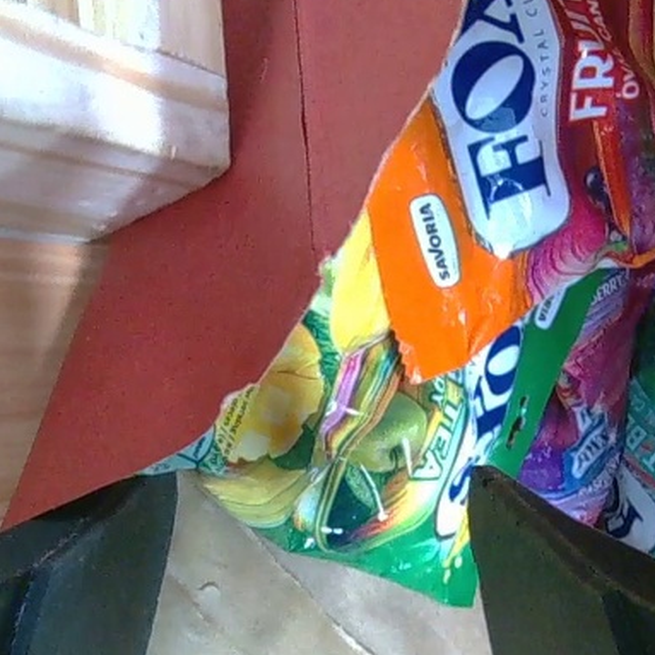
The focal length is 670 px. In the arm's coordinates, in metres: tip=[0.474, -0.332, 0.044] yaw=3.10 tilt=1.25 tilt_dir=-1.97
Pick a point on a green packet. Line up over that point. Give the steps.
Green packet: pixel (348, 460)
Going straight down, the gripper lands at: (308, 474)
Offset right in the picture ~ 0.014 m
Offset up in the picture ~ 0.005 m
Picture right, in the arm's axes = (cos(yaw), sin(yaw)) = (cos(3.10), sin(3.10)) = (-0.999, 0.042)
Picture up, in the arm's axes = (-sin(yaw), cos(yaw)) = (-0.042, -0.999)
Move = offset right * picture right + offset up * picture up = 0.014 * (-0.999, 0.042) + 0.005 * (-0.042, -0.999) = (-0.014, -0.004) m
New position = tip + move = (0.474, -0.332) + (-0.014, -0.004) = (0.460, -0.336) m
Length of the move = sqrt((-0.014)**2 + (-0.004)**2) = 0.015 m
Lined up to begin with (within 0.02 m)? 0.015 < 0.02, so yes
